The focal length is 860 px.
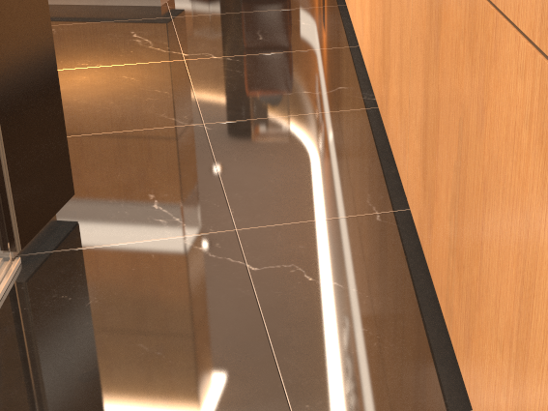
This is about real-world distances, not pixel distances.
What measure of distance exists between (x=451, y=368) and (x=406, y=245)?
2.03 ft

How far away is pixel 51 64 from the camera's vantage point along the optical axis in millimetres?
2686

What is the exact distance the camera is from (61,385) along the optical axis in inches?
81.9

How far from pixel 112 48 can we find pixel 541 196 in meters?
3.89

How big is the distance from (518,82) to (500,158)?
177 mm

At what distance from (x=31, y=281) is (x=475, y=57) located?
4.93 feet

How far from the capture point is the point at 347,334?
222 centimetres

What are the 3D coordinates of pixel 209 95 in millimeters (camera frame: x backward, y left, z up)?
(-3991, 301, 515)

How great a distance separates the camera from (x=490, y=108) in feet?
4.93

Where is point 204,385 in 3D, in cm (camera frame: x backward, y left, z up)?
(-205, 16, -42)

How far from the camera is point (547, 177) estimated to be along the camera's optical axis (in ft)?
3.87

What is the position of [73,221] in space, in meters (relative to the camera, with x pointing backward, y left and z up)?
(-2.86, 0.66, -0.05)

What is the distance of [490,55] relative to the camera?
149 centimetres

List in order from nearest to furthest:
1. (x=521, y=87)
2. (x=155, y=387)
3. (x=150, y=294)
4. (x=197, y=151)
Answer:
(x=521, y=87), (x=155, y=387), (x=150, y=294), (x=197, y=151)

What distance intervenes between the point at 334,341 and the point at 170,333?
43 centimetres

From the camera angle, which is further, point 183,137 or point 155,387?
point 183,137

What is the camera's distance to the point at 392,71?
292 centimetres

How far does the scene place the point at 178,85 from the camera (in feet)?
13.6

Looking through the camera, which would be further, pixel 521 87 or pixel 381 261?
pixel 381 261

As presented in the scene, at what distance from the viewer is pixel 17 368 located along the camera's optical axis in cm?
215

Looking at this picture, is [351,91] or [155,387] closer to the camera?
[155,387]

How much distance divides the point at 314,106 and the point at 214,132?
1.67ft

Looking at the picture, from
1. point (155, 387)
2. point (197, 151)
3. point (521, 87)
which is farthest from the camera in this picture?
point (197, 151)
